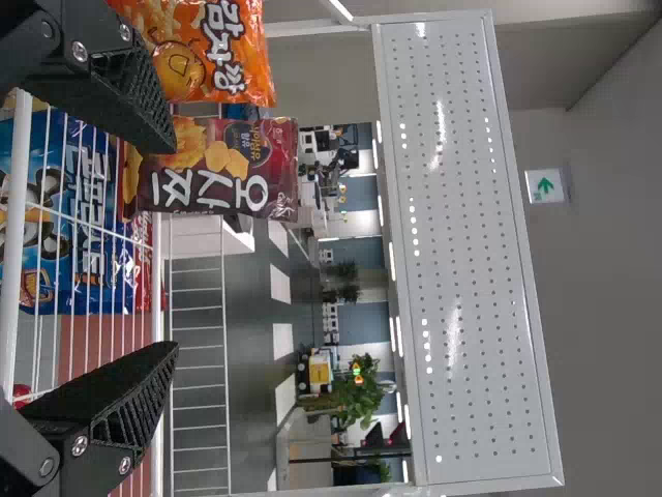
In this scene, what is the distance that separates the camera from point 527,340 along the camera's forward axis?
0.56m

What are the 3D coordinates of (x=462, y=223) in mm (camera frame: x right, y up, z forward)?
(183, 33, 587)

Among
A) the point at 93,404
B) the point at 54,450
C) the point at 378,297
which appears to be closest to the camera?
the point at 54,450

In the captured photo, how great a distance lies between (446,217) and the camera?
58.8 centimetres

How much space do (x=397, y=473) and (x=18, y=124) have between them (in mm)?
8213

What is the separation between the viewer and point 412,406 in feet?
1.77

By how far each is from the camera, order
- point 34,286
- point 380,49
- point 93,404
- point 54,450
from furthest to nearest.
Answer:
1. point 380,49
2. point 34,286
3. point 93,404
4. point 54,450

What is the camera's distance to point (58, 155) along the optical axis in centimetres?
51.1

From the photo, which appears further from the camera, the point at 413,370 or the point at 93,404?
the point at 413,370

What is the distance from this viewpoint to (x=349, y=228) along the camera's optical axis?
26.093ft

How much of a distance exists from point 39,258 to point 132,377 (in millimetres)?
465

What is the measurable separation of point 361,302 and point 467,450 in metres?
7.33

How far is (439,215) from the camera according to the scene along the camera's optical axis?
0.59m

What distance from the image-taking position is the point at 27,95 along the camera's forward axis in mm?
363

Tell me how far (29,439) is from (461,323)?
0.54 meters

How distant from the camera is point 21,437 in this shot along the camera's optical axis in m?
0.09

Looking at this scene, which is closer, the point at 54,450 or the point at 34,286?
the point at 54,450

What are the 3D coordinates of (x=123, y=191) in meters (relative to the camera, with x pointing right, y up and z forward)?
(-0.269, 0.070, 0.515)

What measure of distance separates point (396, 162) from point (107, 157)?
40.3 cm

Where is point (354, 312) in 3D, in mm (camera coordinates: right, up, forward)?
(357, -1266, 7805)

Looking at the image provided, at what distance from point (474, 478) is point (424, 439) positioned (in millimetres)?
80

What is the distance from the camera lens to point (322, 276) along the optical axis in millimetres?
8010

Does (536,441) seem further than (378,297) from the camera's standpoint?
No
